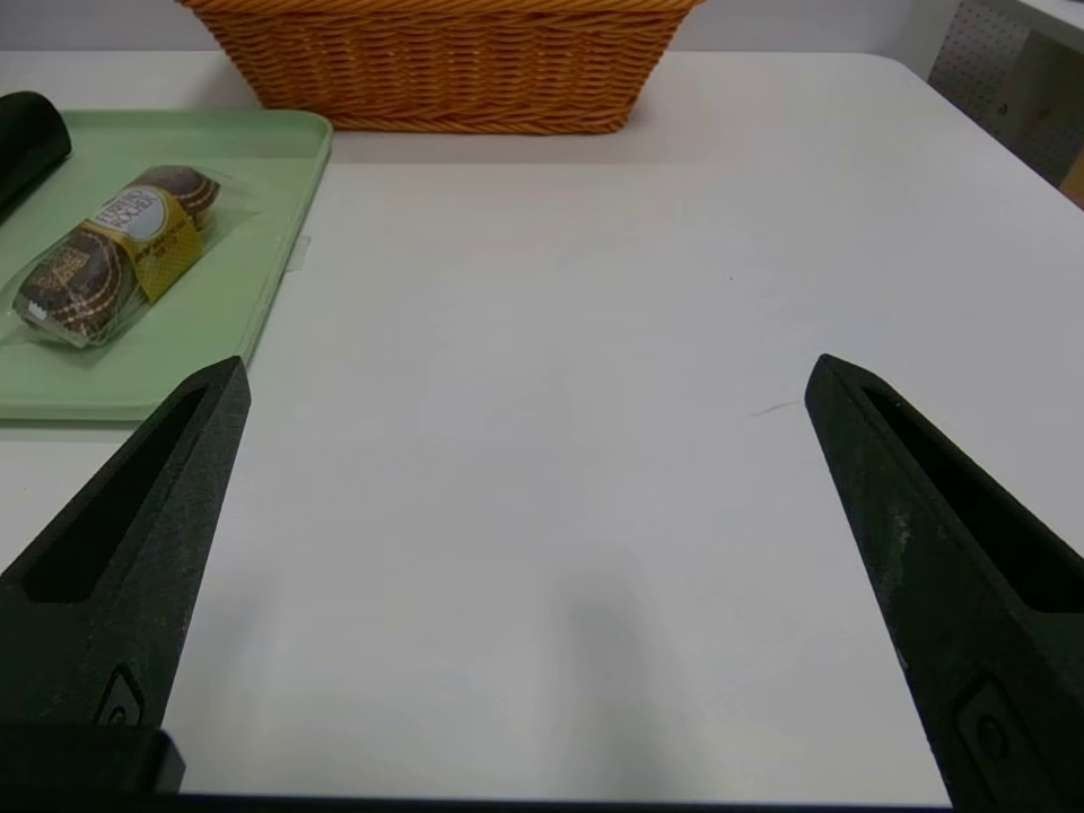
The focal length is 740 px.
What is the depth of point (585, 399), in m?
0.276
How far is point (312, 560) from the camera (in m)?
0.223
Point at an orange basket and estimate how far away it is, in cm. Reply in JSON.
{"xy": [424, 66], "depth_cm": 41.6}
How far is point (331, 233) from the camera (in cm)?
36.7
